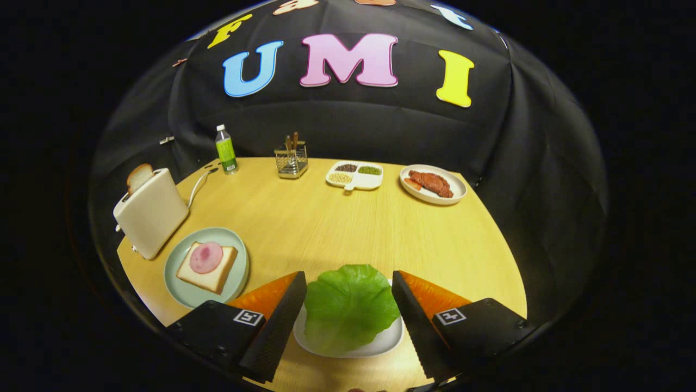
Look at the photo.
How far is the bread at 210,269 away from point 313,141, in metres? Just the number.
0.623
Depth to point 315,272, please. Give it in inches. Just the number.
10.0
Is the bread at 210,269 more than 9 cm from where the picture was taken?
Yes.
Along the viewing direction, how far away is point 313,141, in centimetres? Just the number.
66.4
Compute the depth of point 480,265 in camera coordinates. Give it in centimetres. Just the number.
24.4
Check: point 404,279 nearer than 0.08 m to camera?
No.
